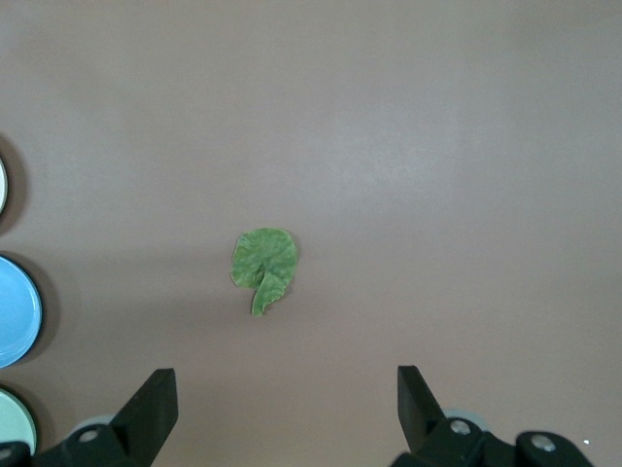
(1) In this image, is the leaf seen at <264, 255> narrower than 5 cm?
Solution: no
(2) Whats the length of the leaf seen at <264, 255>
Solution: 14.4 cm
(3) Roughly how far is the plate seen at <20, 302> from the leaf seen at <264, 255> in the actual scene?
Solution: 41.7 cm
